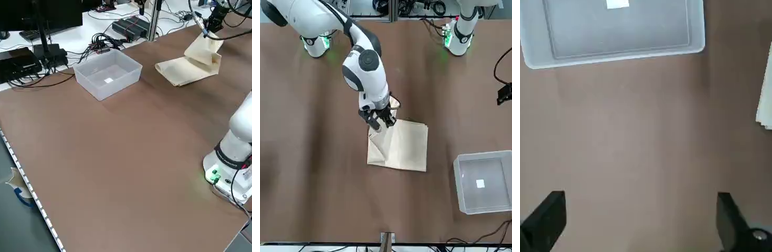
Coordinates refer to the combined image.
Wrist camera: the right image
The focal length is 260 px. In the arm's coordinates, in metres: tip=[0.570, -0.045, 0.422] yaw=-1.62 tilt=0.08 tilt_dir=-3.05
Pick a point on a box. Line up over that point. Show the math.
Box: pixel (610, 57)
Spot straight below the gripper: (653, 95)
Gap right in the image ≈ -0.080 m
Gap up in the image ≈ 0.084 m
Image right, in the arm's axes = (cos(yaw), sin(yaw)) = (cos(-1.62), sin(-1.62)) = (-0.049, -0.999)
Image up, in the arm's axes = (-sin(yaw), cos(yaw)) = (0.999, -0.049)
Move = gap right · image right + gap up · image up = -0.080 · (-0.049, -0.999) + 0.084 · (0.999, -0.049) = (0.088, 0.076) m
New position = tip + move = (0.570, -0.045) + (0.088, 0.076) = (0.658, 0.031) m
Distance to move = √(0.088² + 0.076²) = 0.116 m
Lined up before moving (within 0.02 m)? 0.116 ≥ 0.02, so no
